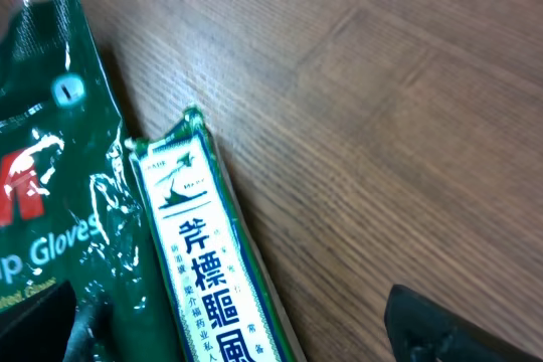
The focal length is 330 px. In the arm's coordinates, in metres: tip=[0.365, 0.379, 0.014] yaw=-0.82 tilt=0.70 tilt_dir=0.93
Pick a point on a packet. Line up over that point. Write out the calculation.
Packet: at (231, 321)
Spot straight below the gripper: (229, 299)
Offset right in the picture: about 0.002 m
Offset up in the picture: about -0.006 m
Picture right, in the arm's axes = (cos(yaw), sin(yaw)) = (cos(-0.82), sin(-0.82)) = (0.682, -0.731)
Picture up, in the arm's axes = (-sin(yaw), cos(yaw)) = (0.731, 0.682)
Move = offset right * picture right + offset up * picture up = 0.002 * (0.682, -0.731) + (-0.006) * (0.731, 0.682) = (-0.003, -0.006) m
Target = tip + move = (0.365, 0.379) + (-0.003, -0.006) = (0.362, 0.373) m
Length of the move = sqrt((-0.003)^2 + (-0.006)^2) = 0.007 m
Lined up before moving (within 0.02 m)? 0.007 < 0.02, so yes
